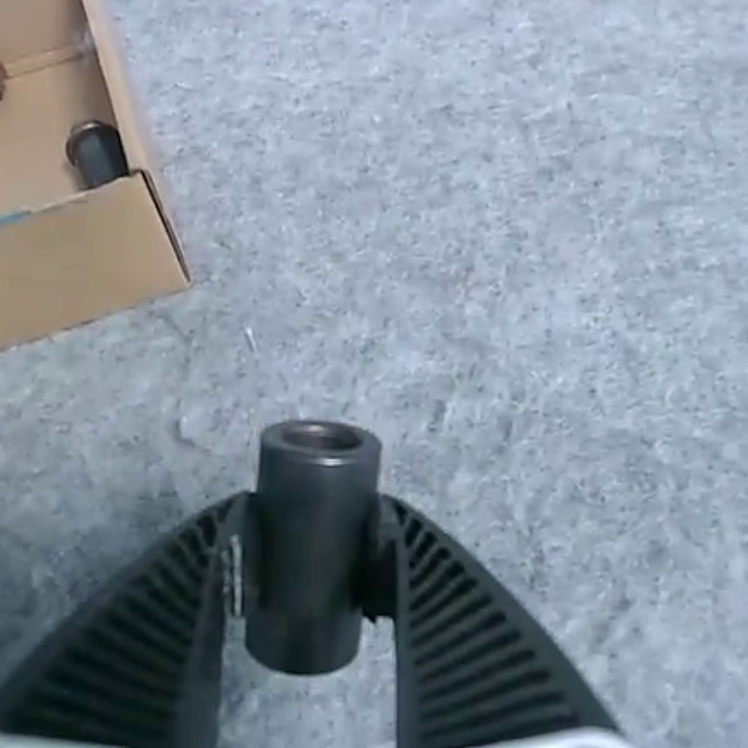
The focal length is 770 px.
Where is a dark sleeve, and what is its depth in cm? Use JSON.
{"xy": [308, 594], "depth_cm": 11.5}
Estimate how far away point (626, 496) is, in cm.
19.7
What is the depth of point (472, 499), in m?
0.201
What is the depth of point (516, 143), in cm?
27.6
